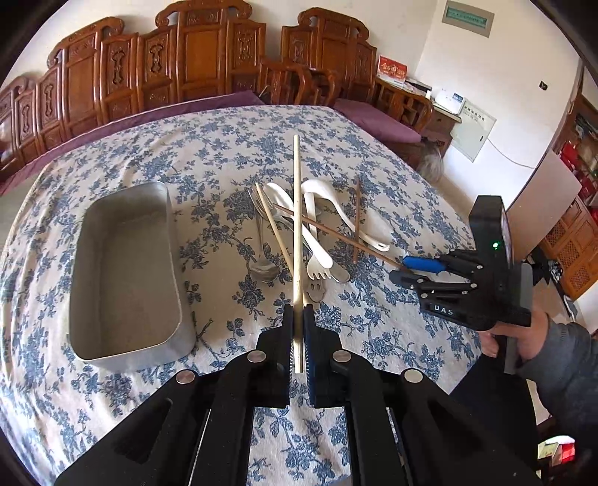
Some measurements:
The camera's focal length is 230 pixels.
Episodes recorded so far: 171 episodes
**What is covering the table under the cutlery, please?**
A blue and white floral tablecloth.

**So is the metal tray at column 123, row 336 further from the camera than 30 cm, would you say? Write 1 for yes and 0 for no.**
0

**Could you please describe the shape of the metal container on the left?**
Rectangular with rounded corners.

**Can you tell if the floral tablecloth at column 224, row 149 is closer to the camera than the surface at column 193, row 101? Write 1 for yes and 0 for no.**
1

**Am I right that the surface at column 435, row 137 is closer to the camera than the surface at column 265, row 282, or not? Write 1 for yes and 0 for no.**
0

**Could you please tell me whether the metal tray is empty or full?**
It is empty.

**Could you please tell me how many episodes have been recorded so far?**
So far, 171 episodes have been recorded.

